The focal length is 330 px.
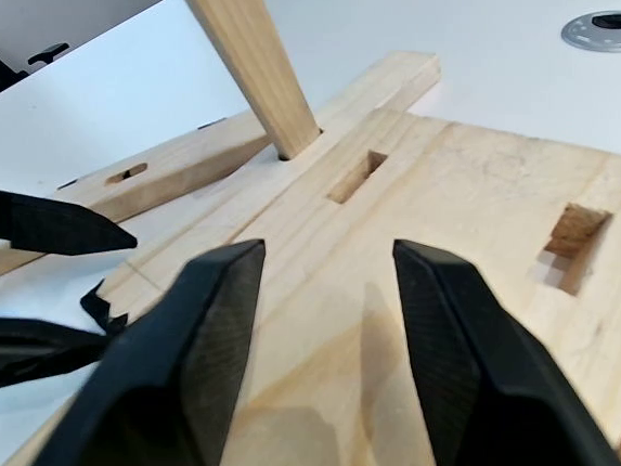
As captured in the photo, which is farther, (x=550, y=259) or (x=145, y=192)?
(x=145, y=192)

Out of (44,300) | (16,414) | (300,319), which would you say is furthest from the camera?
(44,300)

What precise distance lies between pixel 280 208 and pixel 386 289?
0.064 meters

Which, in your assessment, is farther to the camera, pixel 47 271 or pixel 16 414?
pixel 47 271

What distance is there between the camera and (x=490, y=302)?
6.3 centimetres

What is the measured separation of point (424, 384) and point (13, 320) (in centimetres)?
13.7

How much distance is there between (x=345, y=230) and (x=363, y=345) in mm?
47

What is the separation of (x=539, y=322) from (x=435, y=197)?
5.7 centimetres

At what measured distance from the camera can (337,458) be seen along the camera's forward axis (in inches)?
3.17

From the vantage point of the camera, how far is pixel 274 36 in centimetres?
14.8

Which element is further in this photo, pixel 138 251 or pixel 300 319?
pixel 138 251

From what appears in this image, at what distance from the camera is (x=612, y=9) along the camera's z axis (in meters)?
0.232

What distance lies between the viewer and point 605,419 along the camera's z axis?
71 millimetres

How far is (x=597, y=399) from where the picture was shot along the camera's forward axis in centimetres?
7.4

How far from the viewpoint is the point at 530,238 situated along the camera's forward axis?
0.346ft

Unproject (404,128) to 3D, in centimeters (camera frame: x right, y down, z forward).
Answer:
(4.6, -5.1, 16.1)

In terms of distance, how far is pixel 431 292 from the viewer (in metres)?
0.070

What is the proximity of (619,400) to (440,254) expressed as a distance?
52 mm

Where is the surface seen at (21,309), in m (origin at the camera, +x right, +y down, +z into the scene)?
(-0.167, 0.044, 0.193)

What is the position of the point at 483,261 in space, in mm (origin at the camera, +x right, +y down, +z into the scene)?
(56, 9, 105)

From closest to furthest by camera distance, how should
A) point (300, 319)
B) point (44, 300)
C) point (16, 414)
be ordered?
point (300, 319) → point (16, 414) → point (44, 300)

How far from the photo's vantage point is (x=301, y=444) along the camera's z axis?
8.5 centimetres

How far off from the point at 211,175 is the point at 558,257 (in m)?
0.191
